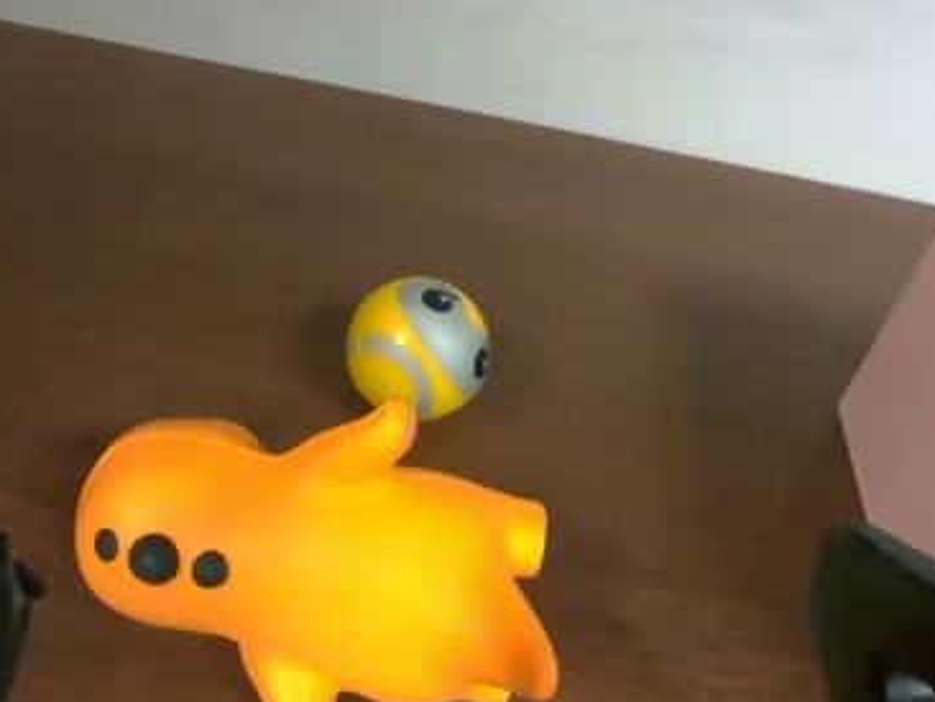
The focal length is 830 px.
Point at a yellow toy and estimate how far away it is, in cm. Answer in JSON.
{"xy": [338, 557], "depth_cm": 22.2}
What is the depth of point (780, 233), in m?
0.532
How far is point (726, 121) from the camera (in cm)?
59.0
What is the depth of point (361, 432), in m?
0.229
